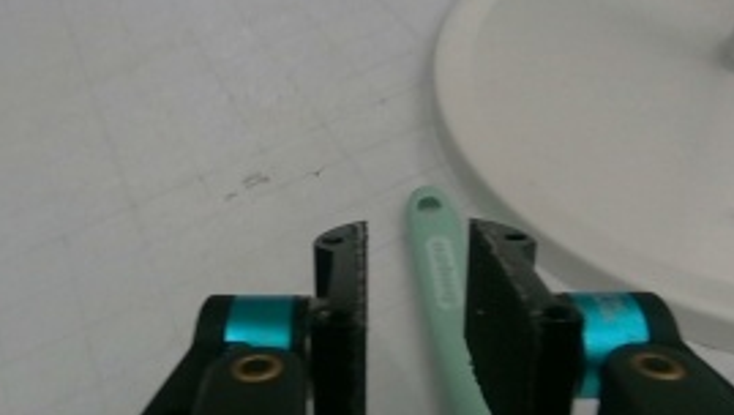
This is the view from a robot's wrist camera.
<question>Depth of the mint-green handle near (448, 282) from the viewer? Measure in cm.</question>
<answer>15.9 centimetres</answer>
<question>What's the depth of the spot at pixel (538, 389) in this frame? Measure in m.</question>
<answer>0.072 metres</answer>
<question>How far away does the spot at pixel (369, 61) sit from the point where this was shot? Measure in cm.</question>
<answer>23.5 centimetres</answer>
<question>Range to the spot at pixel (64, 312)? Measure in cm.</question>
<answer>17.0 centimetres</answer>
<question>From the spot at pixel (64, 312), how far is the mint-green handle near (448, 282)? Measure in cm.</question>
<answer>11.2 centimetres</answer>
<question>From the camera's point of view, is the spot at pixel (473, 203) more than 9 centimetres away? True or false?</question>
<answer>true</answer>
